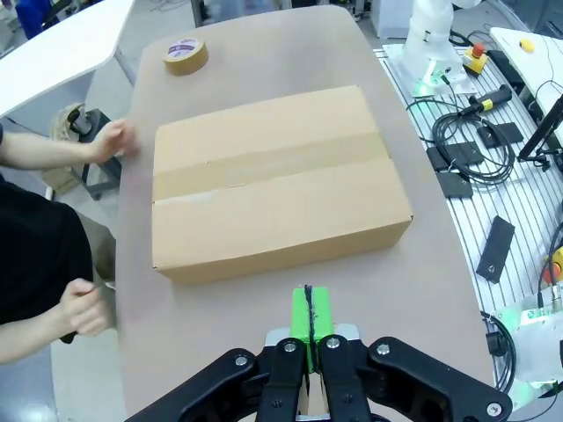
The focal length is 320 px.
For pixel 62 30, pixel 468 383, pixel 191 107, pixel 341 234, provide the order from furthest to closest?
1. pixel 62 30
2. pixel 191 107
3. pixel 341 234
4. pixel 468 383

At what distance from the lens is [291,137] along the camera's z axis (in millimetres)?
460

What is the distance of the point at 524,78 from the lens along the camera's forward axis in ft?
2.37

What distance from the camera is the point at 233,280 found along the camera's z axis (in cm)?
49.1

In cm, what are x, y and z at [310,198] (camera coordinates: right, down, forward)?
(4.0, -2.1, 42.1)

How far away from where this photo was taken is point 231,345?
450 millimetres

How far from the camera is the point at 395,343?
3.87 inches

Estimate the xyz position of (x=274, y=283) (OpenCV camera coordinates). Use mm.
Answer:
(-9, 107, 484)

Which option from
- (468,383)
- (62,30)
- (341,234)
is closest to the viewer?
(468,383)

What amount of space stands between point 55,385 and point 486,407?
191.8cm

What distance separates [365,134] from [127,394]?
56.2 cm

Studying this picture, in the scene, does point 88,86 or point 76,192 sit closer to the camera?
point 76,192

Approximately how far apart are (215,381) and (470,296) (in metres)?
0.49

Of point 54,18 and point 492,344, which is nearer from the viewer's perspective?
point 492,344

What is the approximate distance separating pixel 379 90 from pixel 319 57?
16.9 centimetres

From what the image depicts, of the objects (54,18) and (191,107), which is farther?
(54,18)

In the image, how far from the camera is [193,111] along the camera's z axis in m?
0.65

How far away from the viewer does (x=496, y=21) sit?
2107 millimetres

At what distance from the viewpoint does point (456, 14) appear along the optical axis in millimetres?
2137

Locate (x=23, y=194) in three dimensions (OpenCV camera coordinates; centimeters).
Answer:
(-51.6, -3.9, 49.2)

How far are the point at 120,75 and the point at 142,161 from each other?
2.10 meters

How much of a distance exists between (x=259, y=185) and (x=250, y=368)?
0.35 meters

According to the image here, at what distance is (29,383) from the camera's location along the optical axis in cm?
122.6
